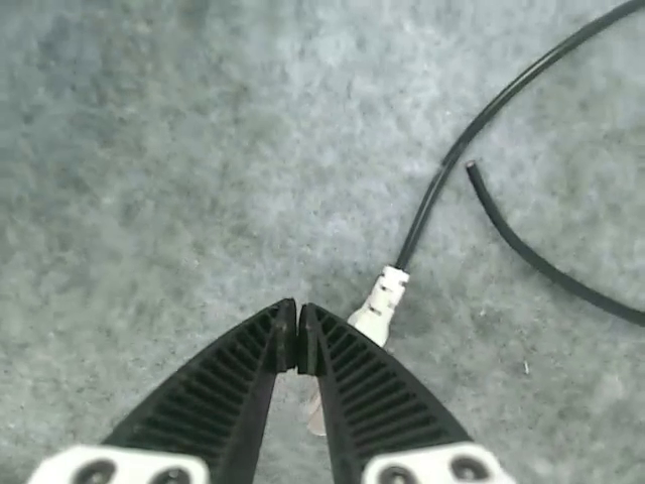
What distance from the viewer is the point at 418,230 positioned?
0.14 m

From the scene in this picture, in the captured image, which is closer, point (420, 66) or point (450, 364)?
point (420, 66)

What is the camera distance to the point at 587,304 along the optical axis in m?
0.15

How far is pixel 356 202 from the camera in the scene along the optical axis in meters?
0.14

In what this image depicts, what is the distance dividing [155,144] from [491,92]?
0.327 ft

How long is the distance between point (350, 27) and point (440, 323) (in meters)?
0.10

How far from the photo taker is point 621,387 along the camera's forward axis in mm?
157

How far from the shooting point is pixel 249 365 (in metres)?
0.10

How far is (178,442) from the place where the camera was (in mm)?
79

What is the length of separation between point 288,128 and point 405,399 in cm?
8.2

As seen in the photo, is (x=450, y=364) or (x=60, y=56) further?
(x=450, y=364)

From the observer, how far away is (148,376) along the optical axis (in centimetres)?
15.0

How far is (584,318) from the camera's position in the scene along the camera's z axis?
151 mm

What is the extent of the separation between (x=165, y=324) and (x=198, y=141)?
0.193ft

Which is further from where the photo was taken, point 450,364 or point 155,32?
point 450,364

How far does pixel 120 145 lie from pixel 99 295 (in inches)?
1.86

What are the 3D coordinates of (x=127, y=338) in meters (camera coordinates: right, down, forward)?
(-0.066, 0.031, 0.146)

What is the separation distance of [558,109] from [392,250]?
6.5 centimetres

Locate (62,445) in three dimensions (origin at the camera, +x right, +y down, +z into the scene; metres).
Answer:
(-0.091, 0.069, 0.154)

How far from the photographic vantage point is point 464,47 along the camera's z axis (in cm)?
13.1

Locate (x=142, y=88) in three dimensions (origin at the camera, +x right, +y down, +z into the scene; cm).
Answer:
(-5.4, -4.4, 13.0)
